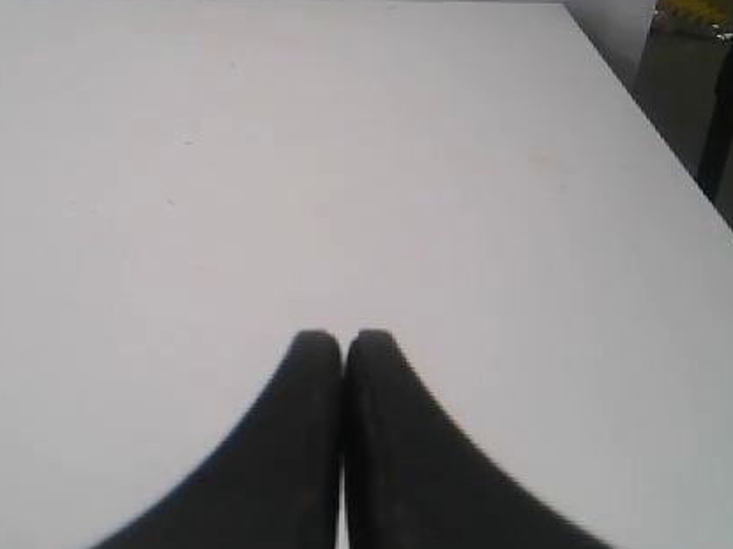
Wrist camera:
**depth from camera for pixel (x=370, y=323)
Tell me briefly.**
Pixel (x=370, y=323) is at a depth of 0.407 m.

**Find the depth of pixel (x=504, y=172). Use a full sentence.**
From where the picture was taken, pixel (x=504, y=172) is about 0.526 m away.

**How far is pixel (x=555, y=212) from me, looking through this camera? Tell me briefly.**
The depth of pixel (x=555, y=212) is 0.497 m.

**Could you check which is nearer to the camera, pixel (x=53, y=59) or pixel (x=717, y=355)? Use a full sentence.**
Measured from the camera, the closer of pixel (x=53, y=59) and pixel (x=717, y=355) is pixel (x=717, y=355).

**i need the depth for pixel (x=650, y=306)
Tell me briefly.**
The camera depth at pixel (x=650, y=306) is 0.437 m.

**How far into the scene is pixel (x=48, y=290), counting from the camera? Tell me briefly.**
The distance from the camera to pixel (x=48, y=290) is 0.404 m.

